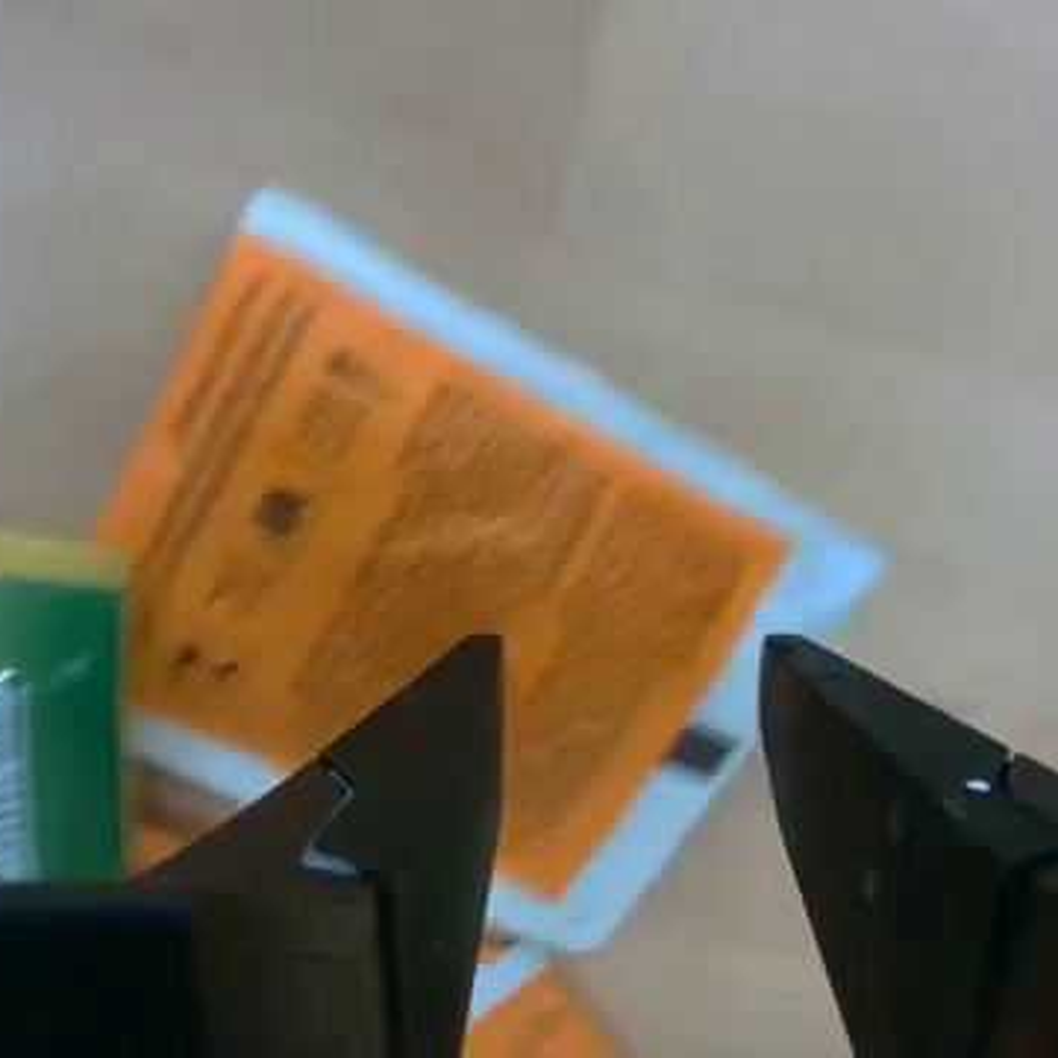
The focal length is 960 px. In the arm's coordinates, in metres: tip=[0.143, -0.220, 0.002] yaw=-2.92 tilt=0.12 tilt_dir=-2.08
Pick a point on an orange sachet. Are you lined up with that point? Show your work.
Orange sachet: at (436, 562)
Spot straight below the gripper: (640, 658)
Offset right in the picture ≈ -0.025 m
Offset up in the picture ≈ 0.014 m
Picture right, in the arm's axes = (cos(yaw), sin(yaw)) = (cos(-2.92), sin(-2.92)) = (-0.976, -0.220)
Picture up, in the arm's axes = (-sin(yaw), cos(yaw)) = (0.220, -0.976)
Move = offset right × picture right + offset up × picture up = -0.025 × (-0.976, -0.220) + 0.014 × (0.220, -0.976) = (0.027, -0.008) m
Target = tip + move = (0.143, -0.220) + (0.027, -0.008) = (0.170, -0.228) m
Length of the move = √(0.027² + (-0.008)²) = 0.028 m
Lined up (within 0.02 m)? 0.028 ≥ 0.02, so no
